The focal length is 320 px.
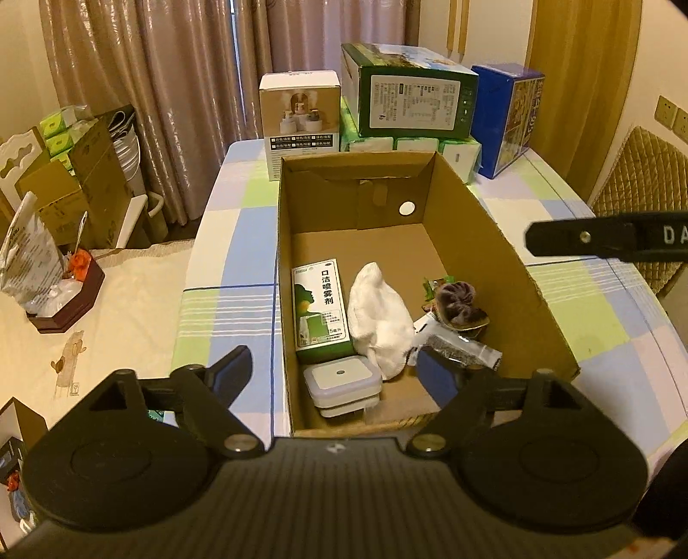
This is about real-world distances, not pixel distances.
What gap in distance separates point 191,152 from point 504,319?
5.258 ft

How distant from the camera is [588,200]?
3.117ft

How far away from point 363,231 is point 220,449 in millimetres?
441

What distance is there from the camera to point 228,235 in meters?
0.480

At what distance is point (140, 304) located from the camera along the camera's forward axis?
0.720 metres

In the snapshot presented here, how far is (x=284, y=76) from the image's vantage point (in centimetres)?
49.0

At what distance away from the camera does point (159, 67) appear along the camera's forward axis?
42.55 inches

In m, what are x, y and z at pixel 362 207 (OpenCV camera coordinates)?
(0.039, -0.094, 0.454)

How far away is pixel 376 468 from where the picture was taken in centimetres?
5.3

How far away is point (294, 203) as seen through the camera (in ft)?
1.441

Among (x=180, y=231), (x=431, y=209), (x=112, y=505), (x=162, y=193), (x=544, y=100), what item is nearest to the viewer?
(x=112, y=505)

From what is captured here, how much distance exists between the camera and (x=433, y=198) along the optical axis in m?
0.435

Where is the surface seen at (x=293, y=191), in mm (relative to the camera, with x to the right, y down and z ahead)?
(-57, -109, 425)

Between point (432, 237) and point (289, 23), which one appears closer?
point (432, 237)

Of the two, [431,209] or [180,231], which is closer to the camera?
[431,209]

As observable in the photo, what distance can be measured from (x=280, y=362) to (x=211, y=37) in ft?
4.707

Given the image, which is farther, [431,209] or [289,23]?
[289,23]

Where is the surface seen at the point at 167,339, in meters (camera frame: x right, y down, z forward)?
(-0.383, 0.153, 0.652)

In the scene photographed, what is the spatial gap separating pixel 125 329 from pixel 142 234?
66.1 cm

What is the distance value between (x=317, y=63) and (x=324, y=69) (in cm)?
4.1

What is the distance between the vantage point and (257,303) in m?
0.392

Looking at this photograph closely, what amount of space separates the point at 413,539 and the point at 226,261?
1.455ft

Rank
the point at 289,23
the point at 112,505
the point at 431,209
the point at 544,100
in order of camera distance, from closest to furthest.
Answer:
the point at 112,505
the point at 431,209
the point at 544,100
the point at 289,23
